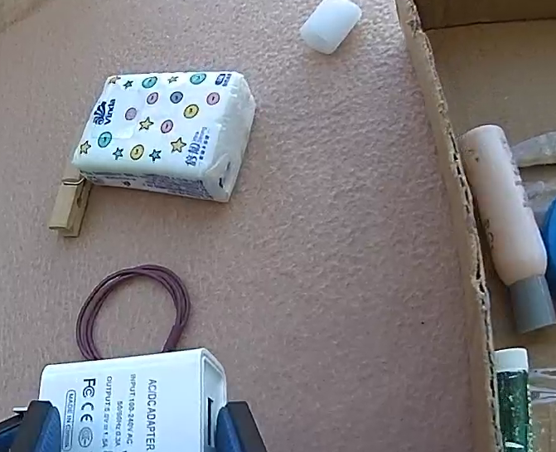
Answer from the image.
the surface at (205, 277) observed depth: 20.7 cm
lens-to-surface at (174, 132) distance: 20.5 cm
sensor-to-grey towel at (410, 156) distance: Not found
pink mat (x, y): (300, 307)
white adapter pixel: (134, 429)
